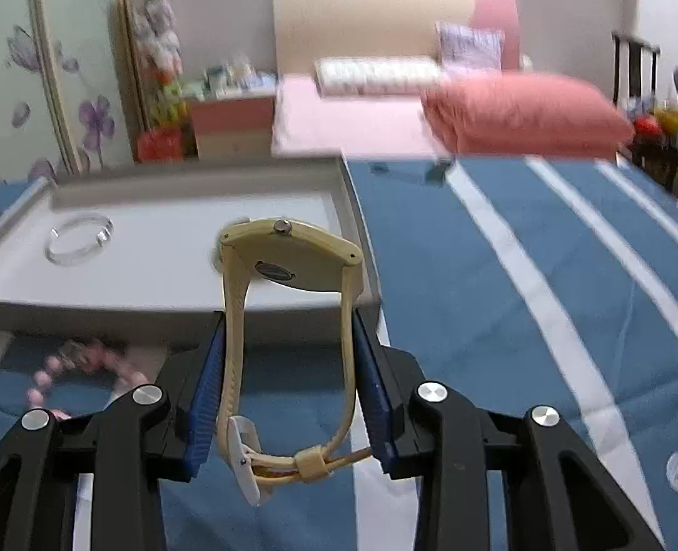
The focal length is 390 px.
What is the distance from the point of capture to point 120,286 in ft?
0.826

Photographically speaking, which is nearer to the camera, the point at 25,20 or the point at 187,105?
the point at 25,20

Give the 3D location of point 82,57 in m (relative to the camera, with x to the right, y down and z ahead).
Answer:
(-1.162, -0.975, 1.264)

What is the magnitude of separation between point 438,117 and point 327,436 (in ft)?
4.565

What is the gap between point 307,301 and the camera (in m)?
0.247

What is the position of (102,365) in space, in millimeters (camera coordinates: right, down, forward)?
(-135, 58, 192)

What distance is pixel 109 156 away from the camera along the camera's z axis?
1647 mm

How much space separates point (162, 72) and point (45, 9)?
32.83 inches

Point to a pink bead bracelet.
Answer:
(85,368)

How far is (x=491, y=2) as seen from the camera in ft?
5.614

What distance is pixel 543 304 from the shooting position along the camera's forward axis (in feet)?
0.801

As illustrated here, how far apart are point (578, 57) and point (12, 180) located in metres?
3.233

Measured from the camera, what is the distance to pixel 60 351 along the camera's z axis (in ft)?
0.652

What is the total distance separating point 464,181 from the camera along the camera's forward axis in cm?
38.6

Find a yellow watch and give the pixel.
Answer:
(288, 306)

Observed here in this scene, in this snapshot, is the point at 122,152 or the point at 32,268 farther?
the point at 122,152

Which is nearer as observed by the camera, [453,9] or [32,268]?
[32,268]

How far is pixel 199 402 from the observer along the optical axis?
0.254ft

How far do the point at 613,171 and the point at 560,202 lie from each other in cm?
18.9
